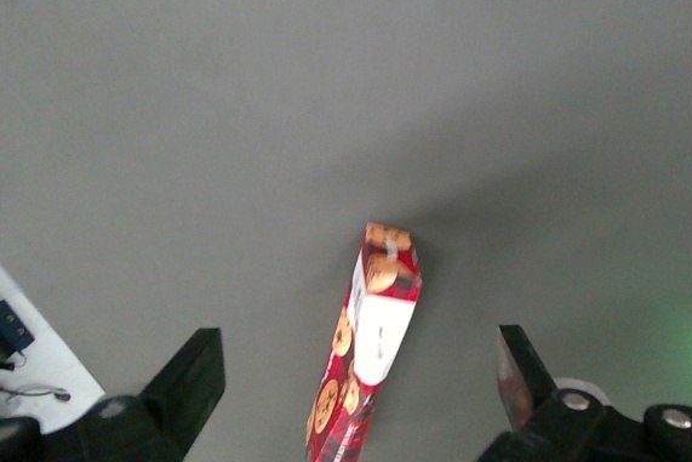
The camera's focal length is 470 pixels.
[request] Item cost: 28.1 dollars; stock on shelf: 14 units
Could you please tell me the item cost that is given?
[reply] 28.1 dollars
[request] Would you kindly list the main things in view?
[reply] Red cookie box, black gripper fingers, grey surface, white surface with a cable and dark blue object
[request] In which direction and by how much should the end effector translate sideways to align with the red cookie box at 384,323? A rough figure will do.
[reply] Right: 8mm
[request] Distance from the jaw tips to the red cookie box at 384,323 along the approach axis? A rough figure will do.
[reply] 191mm
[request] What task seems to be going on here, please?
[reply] Reaching to pick up a package
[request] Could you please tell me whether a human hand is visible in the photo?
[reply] No, none is visible.
